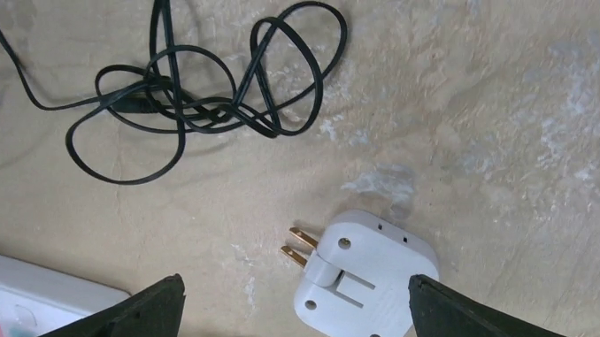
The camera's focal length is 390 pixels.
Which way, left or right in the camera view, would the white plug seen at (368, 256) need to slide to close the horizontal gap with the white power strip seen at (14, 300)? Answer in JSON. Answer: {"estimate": "left"}
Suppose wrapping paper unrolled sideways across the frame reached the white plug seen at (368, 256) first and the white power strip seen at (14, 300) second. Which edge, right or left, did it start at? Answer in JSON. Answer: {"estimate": "right"}
